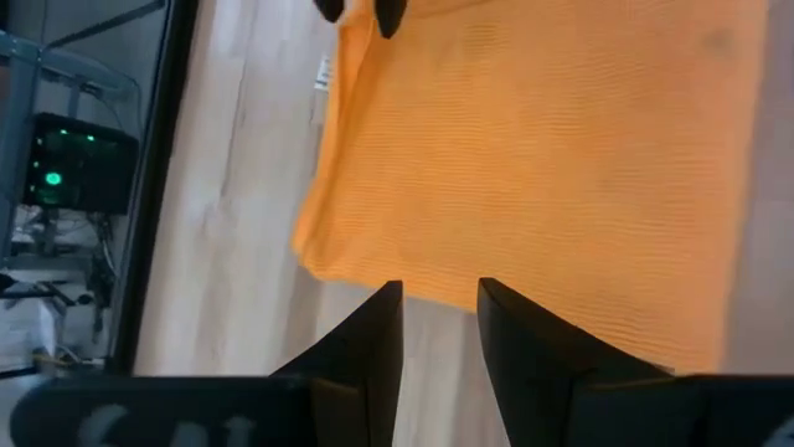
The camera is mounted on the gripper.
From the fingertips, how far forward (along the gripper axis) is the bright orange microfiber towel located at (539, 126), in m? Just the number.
0.079
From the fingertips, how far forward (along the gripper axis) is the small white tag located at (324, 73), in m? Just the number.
0.181
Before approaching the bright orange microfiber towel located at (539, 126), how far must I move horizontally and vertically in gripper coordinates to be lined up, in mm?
right 49, up 38
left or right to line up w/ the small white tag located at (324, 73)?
left
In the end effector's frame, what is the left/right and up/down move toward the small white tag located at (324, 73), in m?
left 0.060, up 0.060
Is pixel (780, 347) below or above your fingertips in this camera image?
below
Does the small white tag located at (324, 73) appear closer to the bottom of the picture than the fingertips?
no
